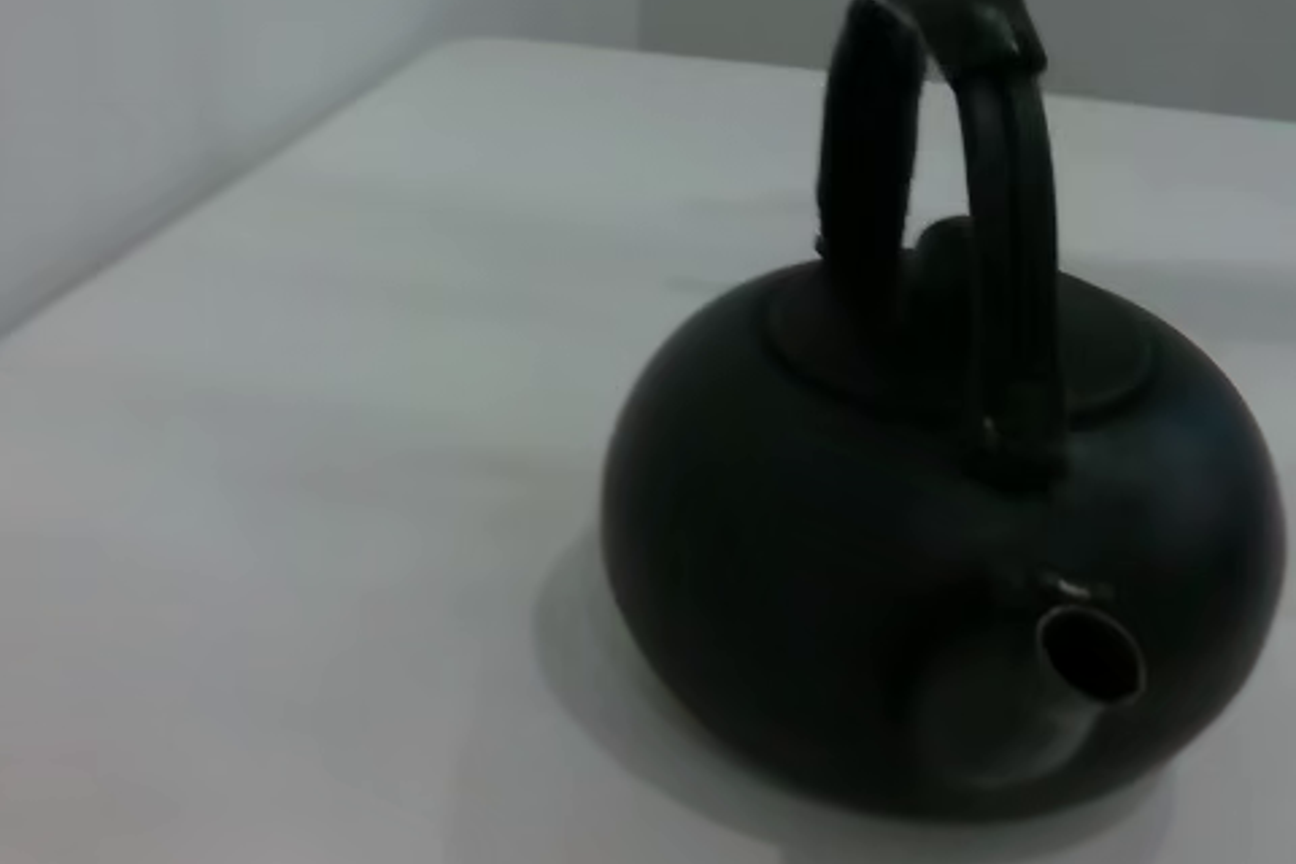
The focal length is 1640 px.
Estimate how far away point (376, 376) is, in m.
0.50
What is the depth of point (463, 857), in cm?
32.2
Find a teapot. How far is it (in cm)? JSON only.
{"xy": [930, 525], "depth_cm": 28.1}
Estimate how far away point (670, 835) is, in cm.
32.6
